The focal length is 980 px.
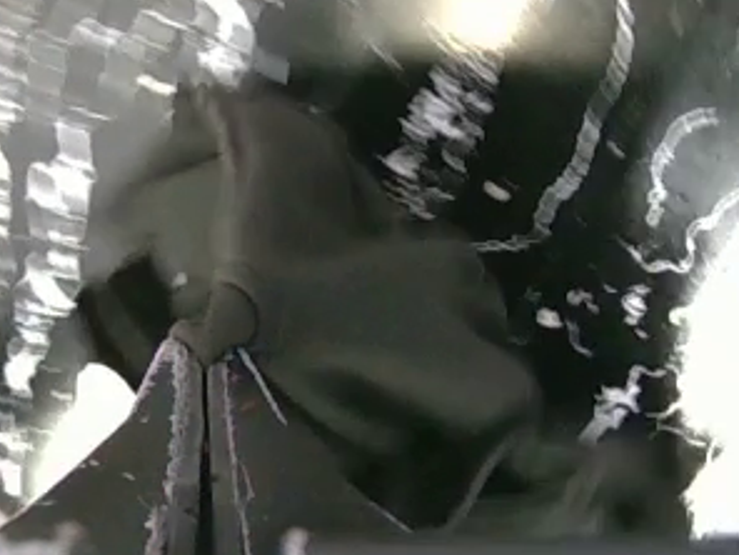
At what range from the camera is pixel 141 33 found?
411 millimetres

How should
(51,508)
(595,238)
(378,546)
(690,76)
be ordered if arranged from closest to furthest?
(378,546)
(51,508)
(690,76)
(595,238)

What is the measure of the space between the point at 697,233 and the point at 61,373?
1.020 ft

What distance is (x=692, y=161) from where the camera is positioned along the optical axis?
32.8cm

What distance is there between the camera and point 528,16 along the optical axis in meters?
0.338

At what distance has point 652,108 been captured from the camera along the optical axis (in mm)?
329

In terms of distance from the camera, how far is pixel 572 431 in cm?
37.0

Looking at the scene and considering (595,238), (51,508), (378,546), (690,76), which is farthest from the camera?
(595,238)

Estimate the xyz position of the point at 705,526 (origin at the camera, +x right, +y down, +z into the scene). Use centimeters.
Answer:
(11.3, 8.5, 35.9)

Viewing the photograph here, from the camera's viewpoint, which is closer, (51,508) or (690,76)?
(51,508)

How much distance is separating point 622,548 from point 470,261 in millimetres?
330

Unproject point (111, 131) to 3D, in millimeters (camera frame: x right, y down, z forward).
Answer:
(-118, -67, 433)

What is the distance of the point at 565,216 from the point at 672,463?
92 millimetres

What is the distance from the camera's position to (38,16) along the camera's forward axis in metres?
0.435

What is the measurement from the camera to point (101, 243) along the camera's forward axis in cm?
44.9

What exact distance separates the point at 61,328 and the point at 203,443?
1.308 feet

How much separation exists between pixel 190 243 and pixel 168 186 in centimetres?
2.5

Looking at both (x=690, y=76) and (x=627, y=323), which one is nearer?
(x=690, y=76)

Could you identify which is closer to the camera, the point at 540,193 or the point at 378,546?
the point at 378,546

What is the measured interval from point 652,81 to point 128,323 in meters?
0.229

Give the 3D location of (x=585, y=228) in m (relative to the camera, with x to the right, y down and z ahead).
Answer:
(0.072, -0.017, 0.349)

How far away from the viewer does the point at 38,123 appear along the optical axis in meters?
0.452

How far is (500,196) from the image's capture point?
359 millimetres
